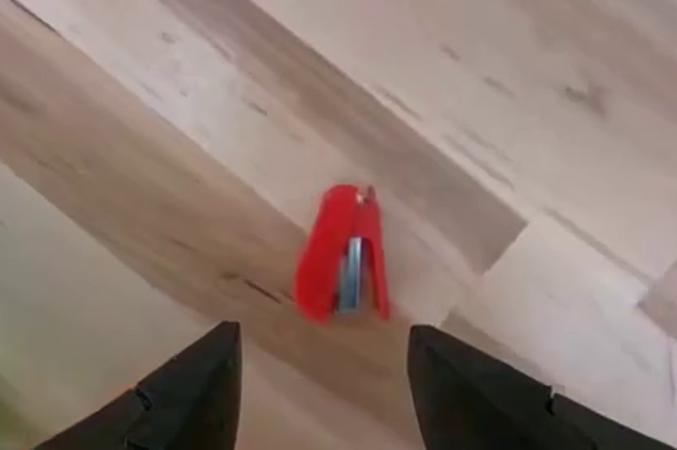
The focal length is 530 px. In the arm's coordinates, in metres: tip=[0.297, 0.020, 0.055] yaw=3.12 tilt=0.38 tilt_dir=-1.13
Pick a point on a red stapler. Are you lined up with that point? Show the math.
Red stapler: at (342, 254)
Spot straight below the gripper: (347, 327)
Error right in the picture ≈ 0.000 m
Error up in the picture ≈ 0.022 m
Picture right, in the arm's axes = (cos(yaw), sin(yaw)) = (cos(3.12), sin(3.12)) = (-1.000, 0.022)
Picture up, in the arm's axes = (-sin(yaw), cos(yaw)) = (-0.022, -1.000)
Move = error right × picture right + error up × picture up = 0.000 × (-1.000, 0.022) + 0.022 × (-0.022, -1.000) = (0.000, -0.022) m
New position = tip + move = (0.297, 0.020) + (0.000, -0.022) = (0.297, -0.002) m
Length of the move = √(0.000² + (-0.022)²) = 0.022 m
Lined up (within 0.02 m)? 0.022 ≥ 0.02, so no
